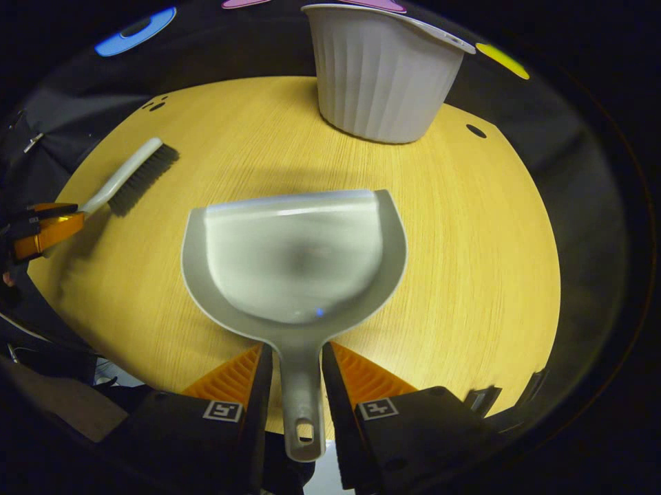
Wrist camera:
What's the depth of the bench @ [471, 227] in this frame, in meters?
Roughly 0.225m.
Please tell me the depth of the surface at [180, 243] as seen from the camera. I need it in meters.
Around 0.190m.
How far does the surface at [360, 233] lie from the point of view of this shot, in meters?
Somewhere near 0.200m.
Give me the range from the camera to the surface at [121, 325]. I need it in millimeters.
Looks like 145mm.
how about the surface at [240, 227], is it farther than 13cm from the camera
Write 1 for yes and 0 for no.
1
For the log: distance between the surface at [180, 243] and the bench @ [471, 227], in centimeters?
Straight line: 33.0cm.
